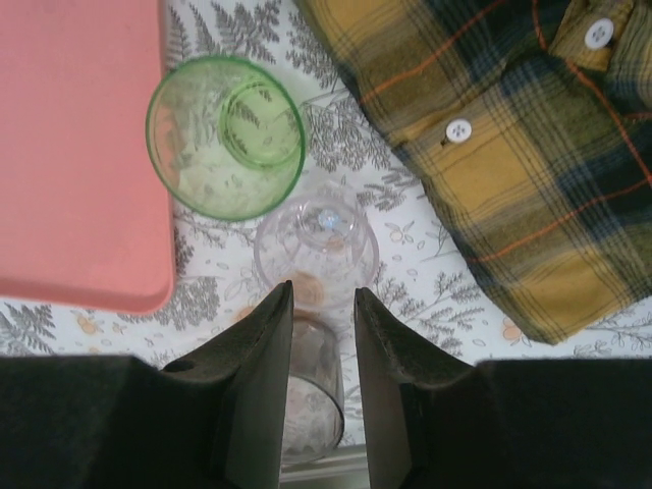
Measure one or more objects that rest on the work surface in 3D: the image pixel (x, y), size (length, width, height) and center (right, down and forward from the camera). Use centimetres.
green transparent cup: [224, 137], [7.2, 6.4, 7.5], [-4.8, -5.9, 21.7] cm

